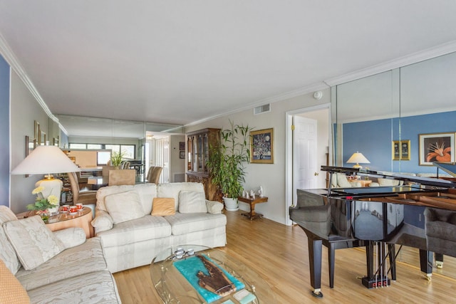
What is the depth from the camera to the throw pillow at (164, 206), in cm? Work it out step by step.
Edge pixels: (151, 207), (175, 208)
Actual span parallel to the image plane ≈ 34.8 cm
Apparent span = √((175 − 151)² + (208 − 207)²) = 24 px
Focal length ≈ 220 px
Distance = focal length × actual span ÷ apparent span = 220 × 34.8 ÷ 24 = 319.0 cm
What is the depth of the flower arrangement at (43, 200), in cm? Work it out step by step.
Edge pixels: (27, 205), (57, 205)
Actual span parallel to the image plane ≈ 31.6 cm
Apparent span = 57 − 27 = 30 px
Distance = focal length × actual span ÷ apparent span = 220 × 31.6 ÷ 30 = 231.7 cm
